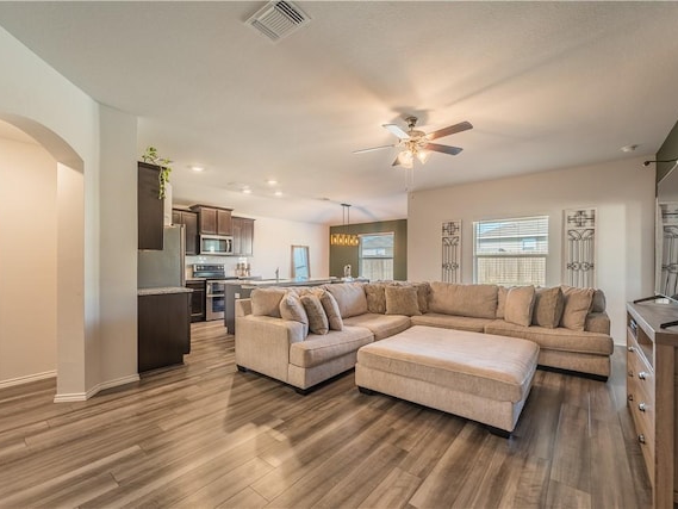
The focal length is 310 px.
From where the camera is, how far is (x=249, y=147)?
3.95 metres

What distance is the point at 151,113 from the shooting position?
302 centimetres

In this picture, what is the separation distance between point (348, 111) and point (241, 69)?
1.07 metres

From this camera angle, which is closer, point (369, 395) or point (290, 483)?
point (290, 483)

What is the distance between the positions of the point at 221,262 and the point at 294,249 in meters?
2.58

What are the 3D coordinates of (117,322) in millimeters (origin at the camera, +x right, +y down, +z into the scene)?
(-2133, 654, 2912)

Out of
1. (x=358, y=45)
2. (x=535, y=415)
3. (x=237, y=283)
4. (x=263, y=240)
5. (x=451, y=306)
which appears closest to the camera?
(x=358, y=45)

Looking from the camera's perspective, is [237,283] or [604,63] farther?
[237,283]

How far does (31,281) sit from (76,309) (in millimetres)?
1020

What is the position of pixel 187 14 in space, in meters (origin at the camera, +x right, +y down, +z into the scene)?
(-0.89, -1.40, 1.78)

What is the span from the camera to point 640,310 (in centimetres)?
220

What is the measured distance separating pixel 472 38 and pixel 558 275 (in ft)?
14.7

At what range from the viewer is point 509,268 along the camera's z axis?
5.59 m

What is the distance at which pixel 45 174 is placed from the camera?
3159mm

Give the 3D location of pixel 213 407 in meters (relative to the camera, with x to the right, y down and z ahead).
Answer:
(-1.05, 1.28, 2.57)

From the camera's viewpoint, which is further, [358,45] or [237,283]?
[237,283]

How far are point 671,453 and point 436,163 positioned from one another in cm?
396

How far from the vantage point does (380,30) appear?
1937 mm

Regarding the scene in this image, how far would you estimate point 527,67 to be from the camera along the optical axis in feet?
7.60

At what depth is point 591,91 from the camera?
2675 mm

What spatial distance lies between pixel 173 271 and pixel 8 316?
1532 millimetres

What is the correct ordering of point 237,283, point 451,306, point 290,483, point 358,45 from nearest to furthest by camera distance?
1. point 290,483
2. point 358,45
3. point 451,306
4. point 237,283

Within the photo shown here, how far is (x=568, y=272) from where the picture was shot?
5.02 meters
